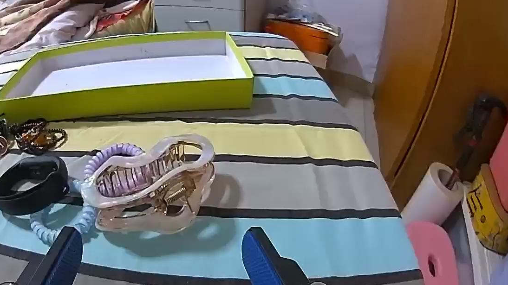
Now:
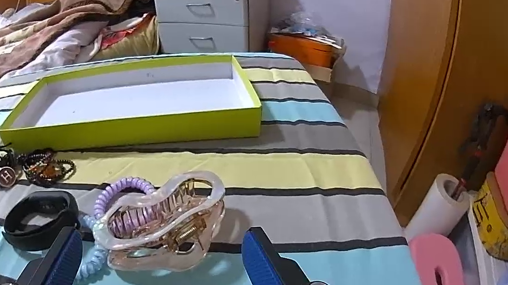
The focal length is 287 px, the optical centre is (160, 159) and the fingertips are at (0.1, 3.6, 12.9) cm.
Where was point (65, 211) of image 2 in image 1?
[54, 173]
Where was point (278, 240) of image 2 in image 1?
[269, 206]
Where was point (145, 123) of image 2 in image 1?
[137, 91]
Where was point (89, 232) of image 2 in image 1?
[78, 196]
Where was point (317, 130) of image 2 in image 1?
[309, 104]
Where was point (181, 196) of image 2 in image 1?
[171, 161]
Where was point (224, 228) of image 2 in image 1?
[214, 193]
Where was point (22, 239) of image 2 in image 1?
[11, 202]
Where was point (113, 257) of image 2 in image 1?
[101, 218]
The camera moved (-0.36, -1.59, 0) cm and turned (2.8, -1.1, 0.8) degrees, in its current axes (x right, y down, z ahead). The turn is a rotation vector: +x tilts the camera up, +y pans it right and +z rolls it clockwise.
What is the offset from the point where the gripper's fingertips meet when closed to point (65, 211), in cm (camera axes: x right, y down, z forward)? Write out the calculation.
Same point in image 1: (54, 173)
Lens distortion: small
With the camera's turn undone = (54, 173) rotated by (-2.8, 1.1, -0.8) degrees = (60, 188)
Parallax in y = 188 - 211 = -23 px
Pixels from centre = 188 - 159 = 29 px
Depth = (focal length * move down - pixels from centre * move ahead) / parallax = (287 * (-1.59) - 29 * 0) / (-23) = (-456.33 - 0) / (-23) = -456.33 / (-23) = 19.8 cm
Right of the camera ≈ -6.9 cm
Down from the camera ≈ 3.8 cm
Offset = (right, down, depth) - fingertips = (-6.9, 3.8, 19.8) - (0.1, 3.6, 12.9) = (-7.0, 0.2, 6.9) cm
Would the fingertips close on that exact spot? no
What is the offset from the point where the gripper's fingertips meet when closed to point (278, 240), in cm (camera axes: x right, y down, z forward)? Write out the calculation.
Same point in image 1: (269, 206)
Lens distortion: too large to triangulate
Depth by eye ≈ 17.7 cm
Right of the camera ≈ 8.0 cm
Down from the camera ≈ 5.5 cm
Offset = (right, down, depth) - fingertips = (8.0, 5.5, 17.7) - (0.1, 3.6, 12.9) = (7.9, 1.9, 4.8) cm
Would the fingertips close on that exact spot? no
